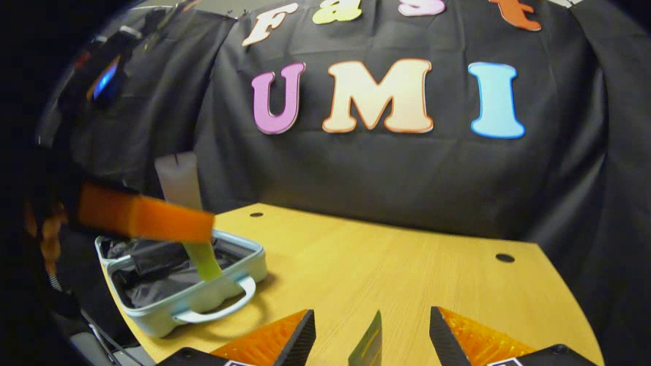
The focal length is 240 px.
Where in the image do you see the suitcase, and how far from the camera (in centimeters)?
[184,280], 37.2 centimeters

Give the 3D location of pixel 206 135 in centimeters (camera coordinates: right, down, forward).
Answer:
(-62.6, -28.8, 108.4)

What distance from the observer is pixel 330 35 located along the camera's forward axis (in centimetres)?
78.1

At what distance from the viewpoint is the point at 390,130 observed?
0.72 m

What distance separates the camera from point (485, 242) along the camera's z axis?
556 mm

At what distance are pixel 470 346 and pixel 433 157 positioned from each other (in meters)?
0.69

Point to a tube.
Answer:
(365, 360)

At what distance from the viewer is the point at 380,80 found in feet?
2.35

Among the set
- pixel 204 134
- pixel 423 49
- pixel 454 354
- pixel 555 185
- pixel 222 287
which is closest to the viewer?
pixel 454 354

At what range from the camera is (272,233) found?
0.69 meters

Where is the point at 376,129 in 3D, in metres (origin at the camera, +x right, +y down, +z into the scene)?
(0.160, -0.202, 0.745)

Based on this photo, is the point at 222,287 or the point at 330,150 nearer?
the point at 222,287

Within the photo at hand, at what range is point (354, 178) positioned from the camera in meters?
0.80

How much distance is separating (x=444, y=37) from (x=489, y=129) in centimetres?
43.1

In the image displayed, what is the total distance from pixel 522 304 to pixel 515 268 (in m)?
0.16

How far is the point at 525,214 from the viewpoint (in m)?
0.55

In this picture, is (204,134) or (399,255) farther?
(204,134)

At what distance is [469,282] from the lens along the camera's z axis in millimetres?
371

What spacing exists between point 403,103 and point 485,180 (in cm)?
38.6
